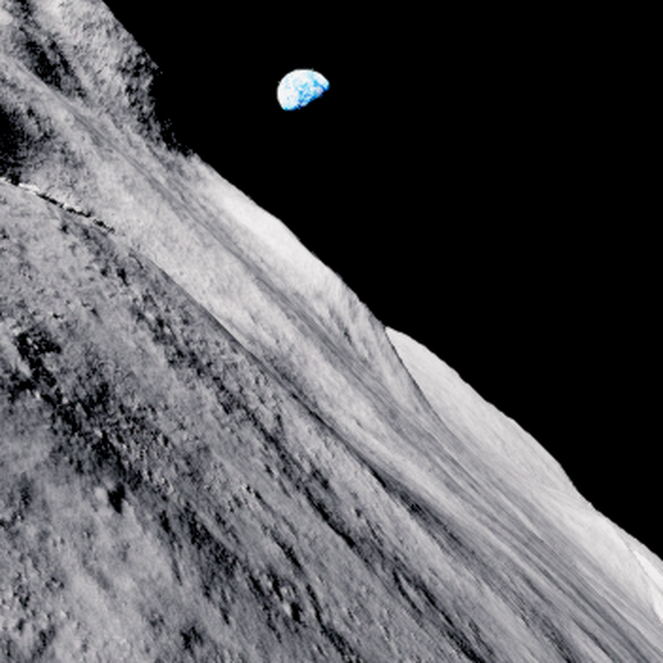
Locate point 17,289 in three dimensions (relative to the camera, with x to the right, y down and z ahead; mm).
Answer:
(-11944, -1703, 25674)

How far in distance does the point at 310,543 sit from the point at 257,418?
44.0 feet

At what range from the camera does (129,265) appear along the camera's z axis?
1859 inches

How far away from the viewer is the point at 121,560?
13.7 meters

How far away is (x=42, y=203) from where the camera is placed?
44.7 meters

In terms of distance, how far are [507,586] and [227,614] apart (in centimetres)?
4379

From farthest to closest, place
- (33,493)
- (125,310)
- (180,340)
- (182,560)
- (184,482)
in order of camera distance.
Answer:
1. (180,340)
2. (125,310)
3. (184,482)
4. (182,560)
5. (33,493)

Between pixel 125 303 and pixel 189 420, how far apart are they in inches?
484

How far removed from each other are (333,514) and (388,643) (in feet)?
34.8

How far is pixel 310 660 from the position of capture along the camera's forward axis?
610 inches

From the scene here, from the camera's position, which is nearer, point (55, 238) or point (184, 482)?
point (184, 482)

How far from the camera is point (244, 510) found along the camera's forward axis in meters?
22.0

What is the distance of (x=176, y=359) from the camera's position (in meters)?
34.3

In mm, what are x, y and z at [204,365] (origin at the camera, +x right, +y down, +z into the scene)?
(-7283, 1956, 38054)

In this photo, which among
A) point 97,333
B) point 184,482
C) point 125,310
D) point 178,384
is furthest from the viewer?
point 125,310

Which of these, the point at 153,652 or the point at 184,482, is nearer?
the point at 153,652

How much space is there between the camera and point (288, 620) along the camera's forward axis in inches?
651

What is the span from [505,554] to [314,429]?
1688 inches

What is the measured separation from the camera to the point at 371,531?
33476 millimetres

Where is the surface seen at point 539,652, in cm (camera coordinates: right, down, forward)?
(1351, 2061, 3848)

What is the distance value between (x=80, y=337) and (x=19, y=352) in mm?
5870

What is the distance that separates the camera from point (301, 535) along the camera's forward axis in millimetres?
24013

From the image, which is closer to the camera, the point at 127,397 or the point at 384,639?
the point at 384,639
